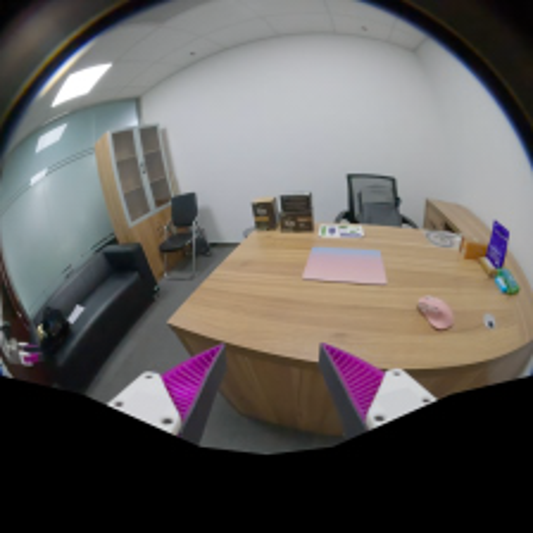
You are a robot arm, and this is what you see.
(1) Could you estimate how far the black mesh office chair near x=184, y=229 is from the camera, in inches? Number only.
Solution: 98.6
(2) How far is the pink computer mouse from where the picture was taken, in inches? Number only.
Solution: 14.1
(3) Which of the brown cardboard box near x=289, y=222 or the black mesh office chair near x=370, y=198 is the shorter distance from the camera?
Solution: brown cardboard box
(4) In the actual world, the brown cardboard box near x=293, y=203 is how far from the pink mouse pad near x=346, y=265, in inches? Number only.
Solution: 15.1
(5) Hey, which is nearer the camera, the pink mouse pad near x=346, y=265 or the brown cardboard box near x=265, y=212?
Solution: pink mouse pad
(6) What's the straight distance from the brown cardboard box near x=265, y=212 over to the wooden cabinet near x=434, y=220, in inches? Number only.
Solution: 50.2
